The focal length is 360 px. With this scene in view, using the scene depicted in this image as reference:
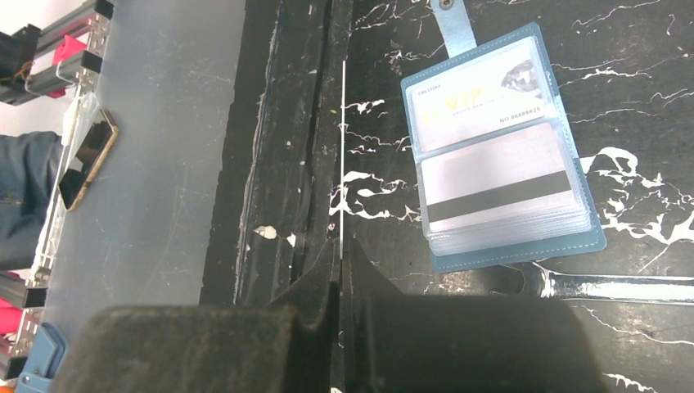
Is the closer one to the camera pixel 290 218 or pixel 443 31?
pixel 443 31

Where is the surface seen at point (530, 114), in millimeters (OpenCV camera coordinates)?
(119, -56, 229)

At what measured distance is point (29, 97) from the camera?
787 mm

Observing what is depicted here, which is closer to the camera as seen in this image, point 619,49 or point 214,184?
point 619,49

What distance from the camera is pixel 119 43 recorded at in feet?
2.027

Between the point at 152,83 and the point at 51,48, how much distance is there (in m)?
0.400

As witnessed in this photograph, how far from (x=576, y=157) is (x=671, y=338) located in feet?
0.357

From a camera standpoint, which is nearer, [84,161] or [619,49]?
[619,49]

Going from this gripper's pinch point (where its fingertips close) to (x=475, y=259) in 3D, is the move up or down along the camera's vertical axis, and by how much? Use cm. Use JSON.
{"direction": "down", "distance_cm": 2.0}

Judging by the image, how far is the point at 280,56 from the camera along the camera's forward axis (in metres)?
0.389

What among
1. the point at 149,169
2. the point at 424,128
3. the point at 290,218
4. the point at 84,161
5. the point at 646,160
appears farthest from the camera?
the point at 84,161

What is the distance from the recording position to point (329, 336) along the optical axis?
0.061 m

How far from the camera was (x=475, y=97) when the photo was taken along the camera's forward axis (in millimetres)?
251

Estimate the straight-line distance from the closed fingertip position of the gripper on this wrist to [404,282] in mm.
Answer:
132

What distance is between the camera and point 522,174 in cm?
21.7

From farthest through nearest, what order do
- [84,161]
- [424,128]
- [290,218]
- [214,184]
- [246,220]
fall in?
[84,161] → [214,184] → [246,220] → [290,218] → [424,128]

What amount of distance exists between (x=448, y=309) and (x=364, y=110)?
29.6 centimetres

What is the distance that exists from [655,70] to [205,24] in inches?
19.28

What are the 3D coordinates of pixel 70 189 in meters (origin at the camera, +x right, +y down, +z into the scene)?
(-0.458, -0.018, 0.580)

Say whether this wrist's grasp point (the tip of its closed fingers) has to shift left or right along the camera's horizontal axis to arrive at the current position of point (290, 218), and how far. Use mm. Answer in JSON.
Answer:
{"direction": "left", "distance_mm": 53}

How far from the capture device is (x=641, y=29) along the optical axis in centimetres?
21.7

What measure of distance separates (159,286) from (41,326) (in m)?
0.283

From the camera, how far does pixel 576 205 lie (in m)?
0.198

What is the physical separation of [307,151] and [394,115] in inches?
3.76

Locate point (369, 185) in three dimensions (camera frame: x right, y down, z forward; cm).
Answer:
(1.8, -1.2, 29.8)

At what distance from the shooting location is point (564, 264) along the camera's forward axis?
21.4 cm

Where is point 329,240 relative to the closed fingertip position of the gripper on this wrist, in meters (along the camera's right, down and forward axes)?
(-0.014, 0.016, 0.160)
